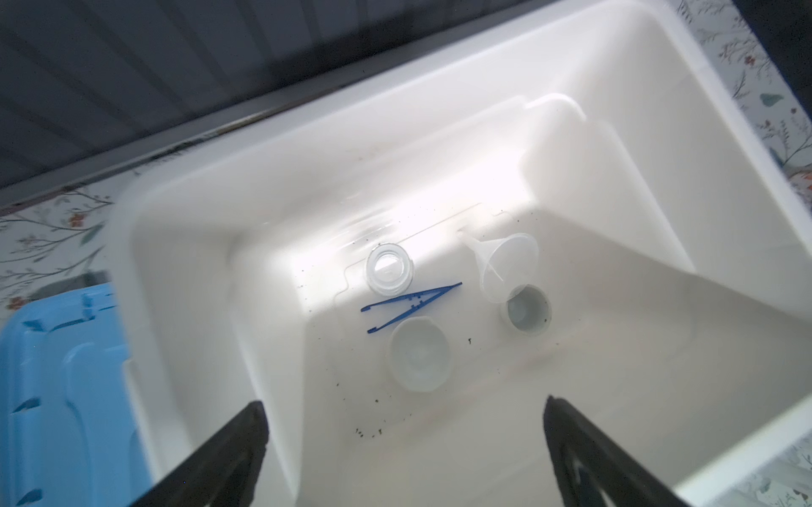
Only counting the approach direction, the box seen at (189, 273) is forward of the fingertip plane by 8 centimeters.
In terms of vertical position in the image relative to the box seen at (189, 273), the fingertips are further down.
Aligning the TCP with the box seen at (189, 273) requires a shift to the left.
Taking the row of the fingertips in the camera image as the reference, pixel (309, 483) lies below it.
